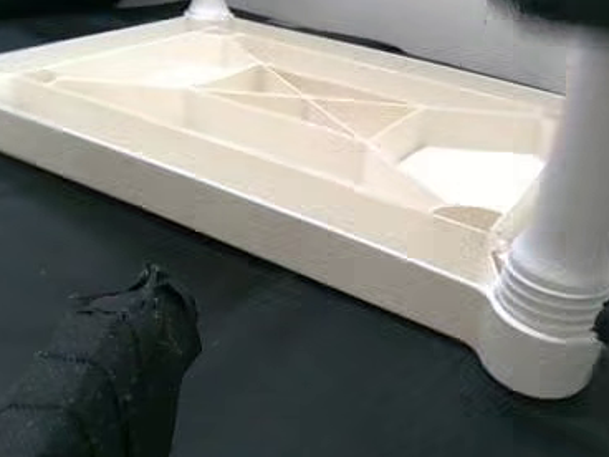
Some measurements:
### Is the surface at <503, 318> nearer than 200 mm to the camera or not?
nope

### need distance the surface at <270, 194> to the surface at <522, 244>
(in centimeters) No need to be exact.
14

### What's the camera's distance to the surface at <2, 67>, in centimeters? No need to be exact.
49

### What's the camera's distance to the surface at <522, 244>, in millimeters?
242

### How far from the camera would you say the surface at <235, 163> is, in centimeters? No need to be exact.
37

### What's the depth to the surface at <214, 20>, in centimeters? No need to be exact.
64

